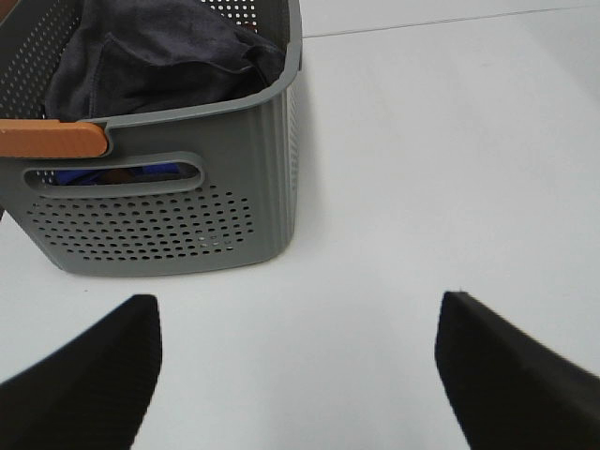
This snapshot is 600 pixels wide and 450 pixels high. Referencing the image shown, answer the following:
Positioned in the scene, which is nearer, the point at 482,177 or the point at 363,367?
the point at 363,367

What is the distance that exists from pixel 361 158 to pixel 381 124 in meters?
0.067

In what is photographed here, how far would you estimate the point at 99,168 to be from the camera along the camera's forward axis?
301mm

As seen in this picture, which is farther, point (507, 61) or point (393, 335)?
point (507, 61)

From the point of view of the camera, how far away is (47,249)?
1.293 feet

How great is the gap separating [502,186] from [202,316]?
0.327m

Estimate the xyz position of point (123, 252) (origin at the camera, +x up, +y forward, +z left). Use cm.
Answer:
(-4.1, 39.0, 14.7)

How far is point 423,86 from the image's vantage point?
23.82 inches

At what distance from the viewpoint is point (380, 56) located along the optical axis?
2.159ft

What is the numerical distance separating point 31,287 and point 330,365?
11.02 inches

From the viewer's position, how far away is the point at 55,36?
0.503 metres

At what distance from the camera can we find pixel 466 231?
447 mm

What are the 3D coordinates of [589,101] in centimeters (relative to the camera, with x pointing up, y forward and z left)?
(12.5, 57.1, -35.6)

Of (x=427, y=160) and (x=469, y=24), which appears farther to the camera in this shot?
(x=469, y=24)

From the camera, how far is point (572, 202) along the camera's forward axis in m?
0.466

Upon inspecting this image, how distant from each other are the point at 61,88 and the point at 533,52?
0.601m

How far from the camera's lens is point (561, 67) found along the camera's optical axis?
24.47 inches

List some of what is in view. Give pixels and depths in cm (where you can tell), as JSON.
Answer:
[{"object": "towel", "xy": [160, 56]}, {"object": "grey basket", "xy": [160, 226], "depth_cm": 36.3}, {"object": "orange grip", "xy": [52, 140], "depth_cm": 27.9}]
